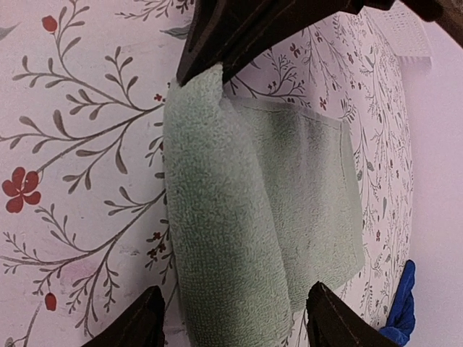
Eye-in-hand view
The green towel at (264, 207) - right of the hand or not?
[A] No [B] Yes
[B]

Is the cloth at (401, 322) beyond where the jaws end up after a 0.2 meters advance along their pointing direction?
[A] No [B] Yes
[A]

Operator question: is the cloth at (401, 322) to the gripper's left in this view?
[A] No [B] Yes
[A]

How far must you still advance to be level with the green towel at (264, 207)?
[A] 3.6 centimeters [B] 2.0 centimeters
[B]

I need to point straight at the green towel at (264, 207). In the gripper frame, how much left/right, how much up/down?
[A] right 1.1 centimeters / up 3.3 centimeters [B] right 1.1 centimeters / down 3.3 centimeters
[A]

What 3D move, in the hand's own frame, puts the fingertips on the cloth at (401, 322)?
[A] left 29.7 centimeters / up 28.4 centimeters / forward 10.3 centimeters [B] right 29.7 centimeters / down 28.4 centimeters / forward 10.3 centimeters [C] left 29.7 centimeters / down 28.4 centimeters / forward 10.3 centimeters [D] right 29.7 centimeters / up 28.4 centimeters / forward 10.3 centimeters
[B]

